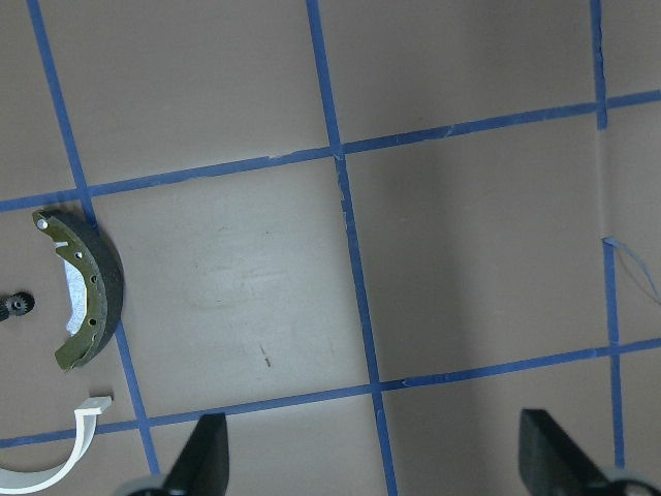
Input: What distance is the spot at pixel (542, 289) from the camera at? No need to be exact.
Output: Approximately 47 cm.
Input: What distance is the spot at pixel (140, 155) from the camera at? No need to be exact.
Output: Approximately 44 cm.
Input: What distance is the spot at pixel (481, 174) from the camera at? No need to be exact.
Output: Approximately 44 cm.
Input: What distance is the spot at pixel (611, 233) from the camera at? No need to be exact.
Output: Approximately 46 cm.
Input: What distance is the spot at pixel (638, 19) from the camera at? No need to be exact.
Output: Approximately 42 cm.
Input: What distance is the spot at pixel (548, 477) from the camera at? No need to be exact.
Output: Approximately 12 cm.
